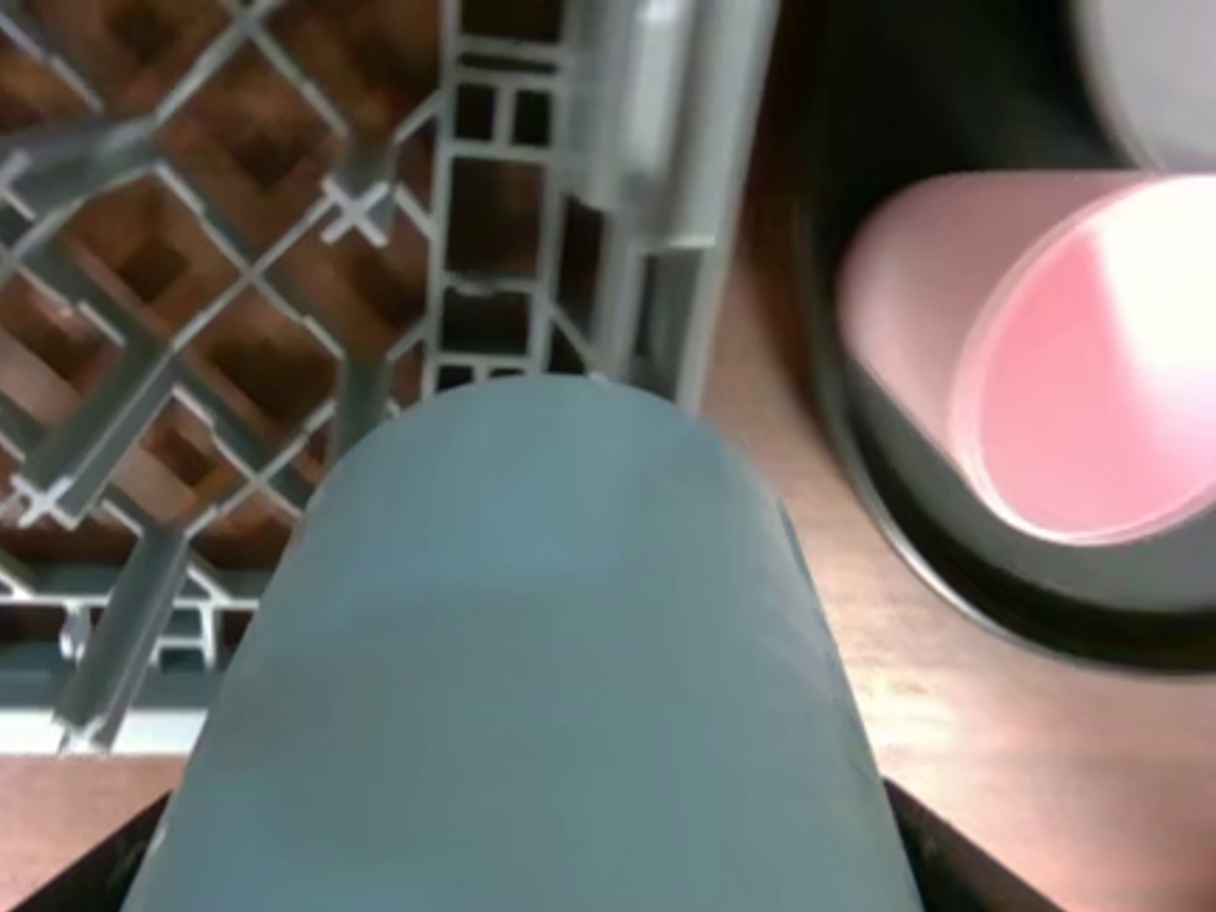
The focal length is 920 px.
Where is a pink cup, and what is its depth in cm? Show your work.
Position in the image: (1093, 313)
Endpoints: (1092, 173), (1092, 544)
Span in the image = 544 − 173 = 371 px
Physical span ≈ 7.8 cm
Distance from the camera = focal length × physical span ÷ span in the image = 920 × 7.8 ÷ 371 = 19.3 cm
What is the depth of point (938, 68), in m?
0.229
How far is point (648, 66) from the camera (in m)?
0.152
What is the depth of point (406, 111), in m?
0.214
